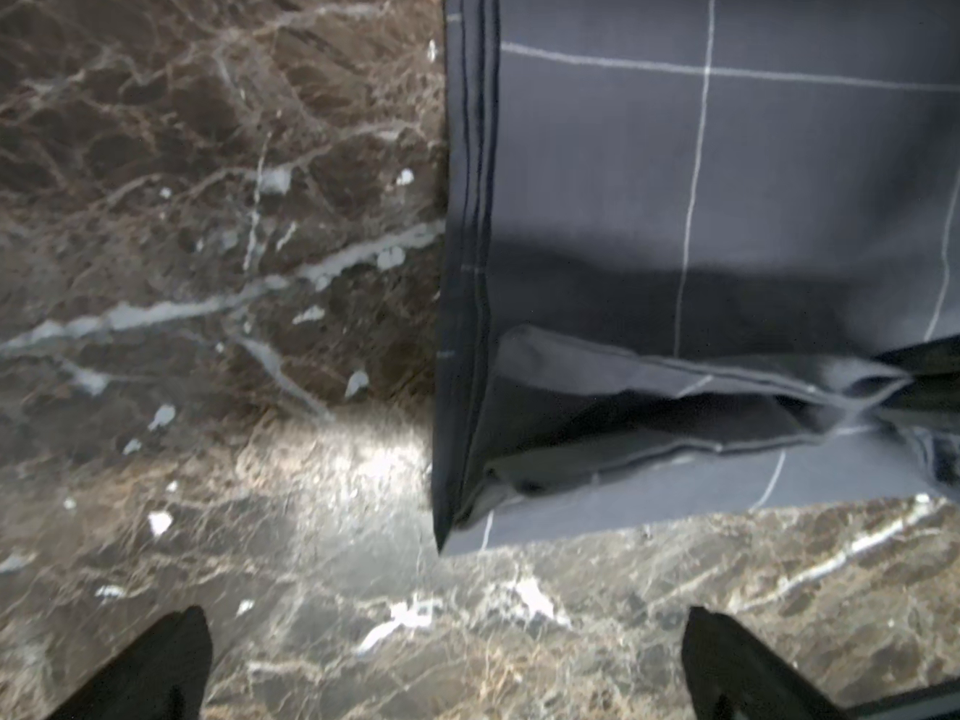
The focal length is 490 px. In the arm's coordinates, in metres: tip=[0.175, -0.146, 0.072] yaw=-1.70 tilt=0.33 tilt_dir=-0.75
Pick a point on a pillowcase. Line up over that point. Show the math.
Pillowcase: at (820, 163)
Where the gripper would land: (417, 490)
Offset right in the picture ≈ 0.121 m
Offset up in the picture ≈ 0.093 m
Picture right, in the arm's axes = (cos(yaw), sin(yaw)) = (cos(-1.70), sin(-1.70)) = (-0.129, -0.992)
Picture up, in the arm's axes = (-sin(yaw), cos(yaw)) = (0.992, -0.129)
Move = offset right · picture right + offset up · picture up = 0.121 · (-0.129, -0.992) + 0.093 · (0.992, -0.129) = (0.077, -0.132) m
New position = tip + move = (0.175, -0.146) + (0.077, -0.132) = (0.252, -0.278) m
Distance to move = √(0.077² + (-0.132)²) = 0.153 m
Lined up already (within 0.02 m)? 0.153 ≥ 0.02, so no
